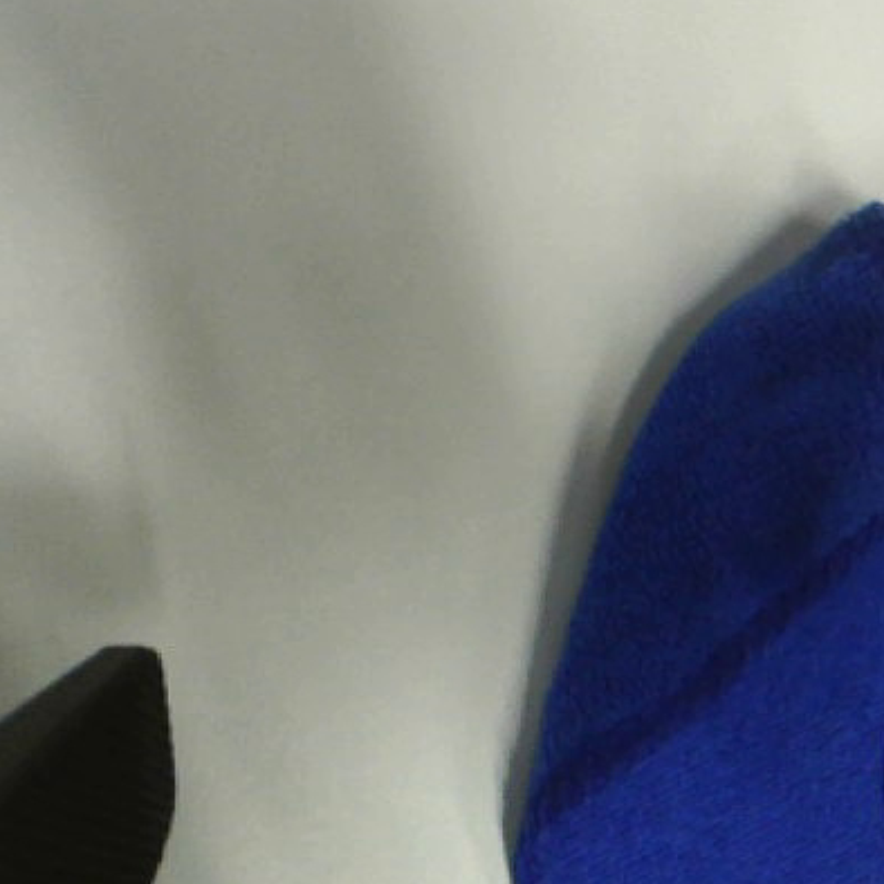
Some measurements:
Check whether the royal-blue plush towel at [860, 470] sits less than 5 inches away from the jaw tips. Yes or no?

yes

